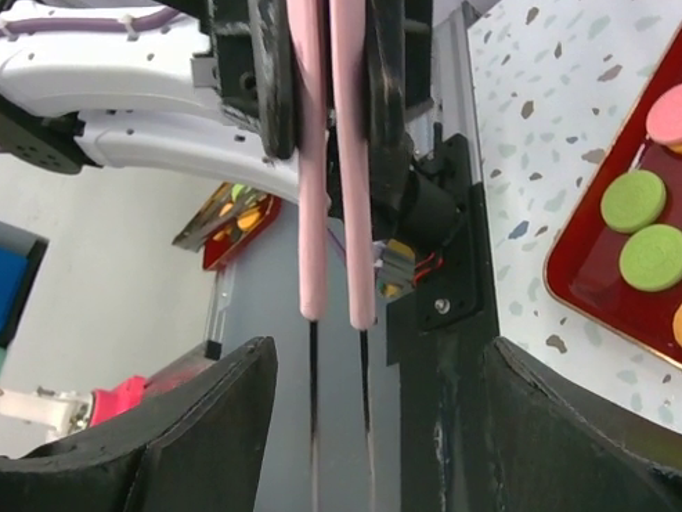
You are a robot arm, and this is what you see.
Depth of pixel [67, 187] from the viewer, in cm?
238.9 centimeters
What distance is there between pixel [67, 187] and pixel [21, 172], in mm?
169 millimeters
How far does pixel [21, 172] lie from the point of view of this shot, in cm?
231.3 centimeters
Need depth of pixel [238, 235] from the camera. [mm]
908 millimeters
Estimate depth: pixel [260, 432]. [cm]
13.1 centimeters
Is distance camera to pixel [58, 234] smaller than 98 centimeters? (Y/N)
N
